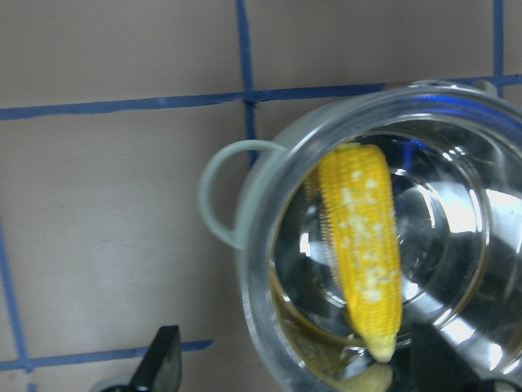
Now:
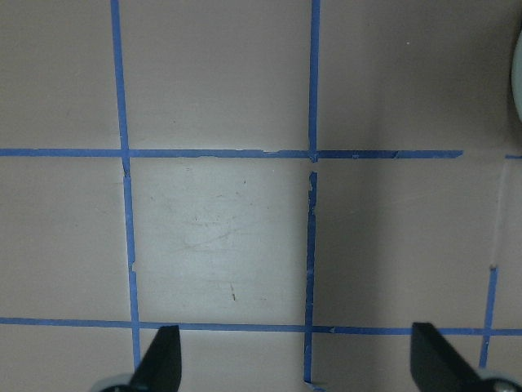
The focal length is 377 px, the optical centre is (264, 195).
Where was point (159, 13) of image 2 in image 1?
out of view
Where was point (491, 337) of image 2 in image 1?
out of view
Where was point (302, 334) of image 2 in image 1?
out of view
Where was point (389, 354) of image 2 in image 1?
out of view
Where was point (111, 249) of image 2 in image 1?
out of view
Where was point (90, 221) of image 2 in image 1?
out of view
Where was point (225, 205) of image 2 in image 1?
out of view
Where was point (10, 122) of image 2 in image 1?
out of view
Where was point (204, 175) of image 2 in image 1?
out of view
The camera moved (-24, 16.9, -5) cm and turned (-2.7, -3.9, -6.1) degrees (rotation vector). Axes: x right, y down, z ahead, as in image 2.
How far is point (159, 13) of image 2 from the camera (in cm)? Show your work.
Match in image 1: out of view, so can't triangulate
Depth ≈ 44.3 cm
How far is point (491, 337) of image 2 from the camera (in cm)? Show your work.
Match in image 1: out of view, so can't triangulate
Depth ≈ 50.4 cm
